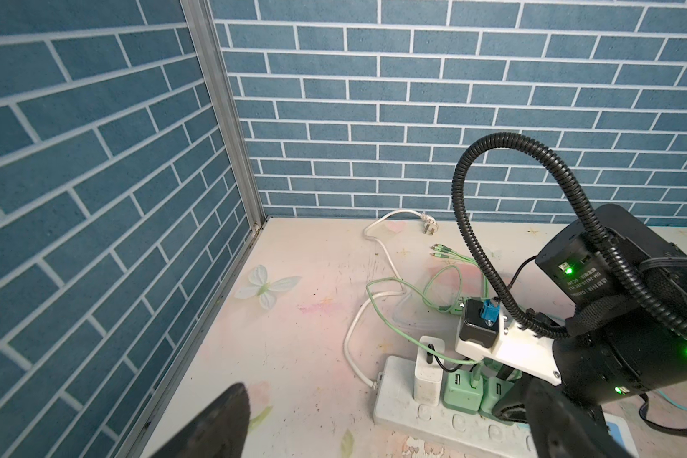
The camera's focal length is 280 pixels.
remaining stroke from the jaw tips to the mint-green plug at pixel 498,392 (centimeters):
15
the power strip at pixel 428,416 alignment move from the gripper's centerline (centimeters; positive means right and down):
[+6, +27]
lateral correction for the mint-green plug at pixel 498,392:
right
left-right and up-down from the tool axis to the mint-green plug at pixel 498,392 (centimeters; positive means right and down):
[+13, +21]
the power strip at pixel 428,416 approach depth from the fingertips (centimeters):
16
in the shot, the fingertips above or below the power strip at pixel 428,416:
above
